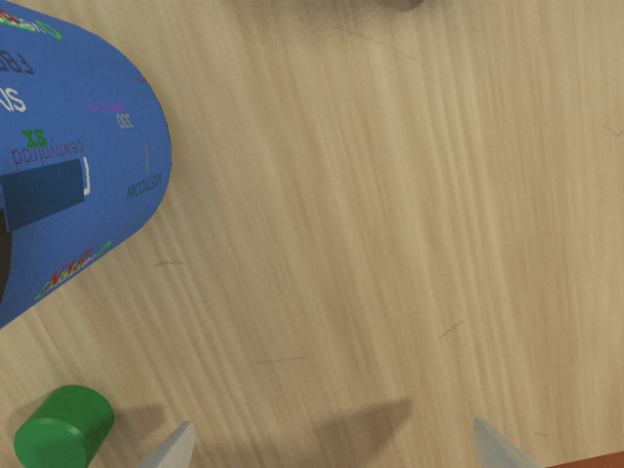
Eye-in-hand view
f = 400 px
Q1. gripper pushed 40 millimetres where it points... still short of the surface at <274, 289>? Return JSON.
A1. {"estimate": false}

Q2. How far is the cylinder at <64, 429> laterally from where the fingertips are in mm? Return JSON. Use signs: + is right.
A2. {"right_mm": -96}

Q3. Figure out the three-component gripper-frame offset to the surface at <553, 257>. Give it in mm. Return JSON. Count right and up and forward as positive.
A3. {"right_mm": 81, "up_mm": 55, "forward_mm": 26}

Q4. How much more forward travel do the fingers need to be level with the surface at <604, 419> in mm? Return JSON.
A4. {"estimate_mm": 28}

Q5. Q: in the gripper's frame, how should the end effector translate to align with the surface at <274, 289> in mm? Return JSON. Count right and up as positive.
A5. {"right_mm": -22, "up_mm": 42}

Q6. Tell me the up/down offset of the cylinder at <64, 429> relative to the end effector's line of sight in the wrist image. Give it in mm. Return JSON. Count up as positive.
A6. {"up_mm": -4}

